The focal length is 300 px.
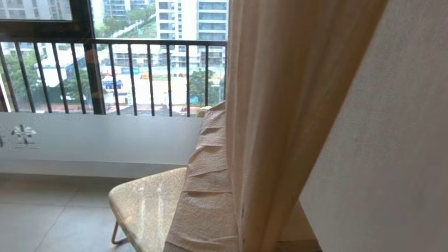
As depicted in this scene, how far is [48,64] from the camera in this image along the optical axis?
177.4cm

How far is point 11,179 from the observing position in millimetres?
2026

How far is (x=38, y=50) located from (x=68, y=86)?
0.863 ft

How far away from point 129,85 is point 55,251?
3.319ft

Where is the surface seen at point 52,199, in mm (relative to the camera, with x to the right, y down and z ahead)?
(-1115, 477, 1874)

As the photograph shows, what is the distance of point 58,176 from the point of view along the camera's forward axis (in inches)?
80.71

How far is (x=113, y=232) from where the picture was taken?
1630 mm

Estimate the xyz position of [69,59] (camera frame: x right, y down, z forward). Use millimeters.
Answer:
(-936, -401, 1763)

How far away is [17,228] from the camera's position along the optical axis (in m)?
1.66

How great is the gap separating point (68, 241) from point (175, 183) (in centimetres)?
72.3

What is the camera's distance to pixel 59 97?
185.7cm

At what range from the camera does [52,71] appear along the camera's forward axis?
70.49 inches

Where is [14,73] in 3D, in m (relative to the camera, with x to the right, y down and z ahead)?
(-1.306, -0.322, 1.788)

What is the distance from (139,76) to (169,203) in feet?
2.74

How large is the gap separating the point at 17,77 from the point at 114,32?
709 millimetres

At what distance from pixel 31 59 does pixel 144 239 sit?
1345 millimetres

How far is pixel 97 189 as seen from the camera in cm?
195.2

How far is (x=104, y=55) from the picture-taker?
175.4 cm
